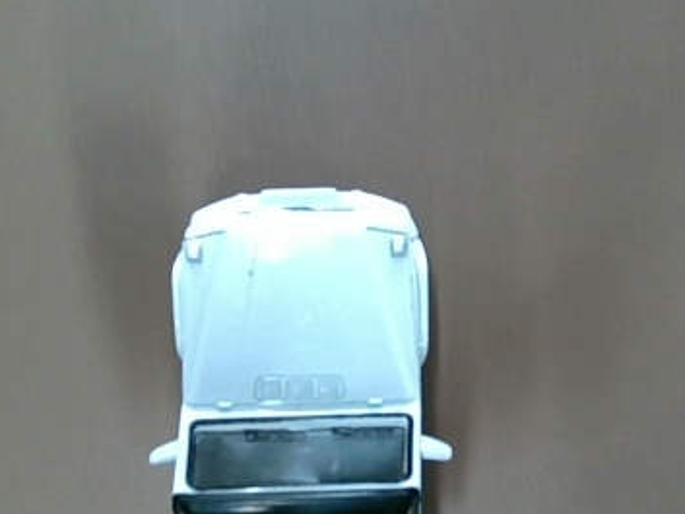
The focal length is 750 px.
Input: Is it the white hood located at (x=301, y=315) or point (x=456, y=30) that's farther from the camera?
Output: Point (x=456, y=30)
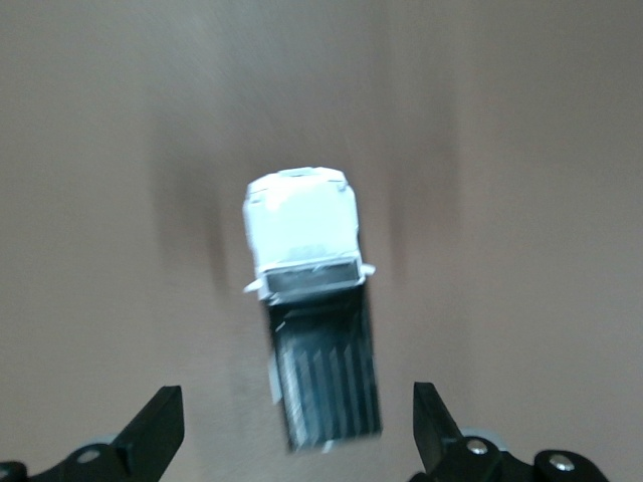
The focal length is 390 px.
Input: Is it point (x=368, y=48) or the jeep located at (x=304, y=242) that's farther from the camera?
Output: Point (x=368, y=48)
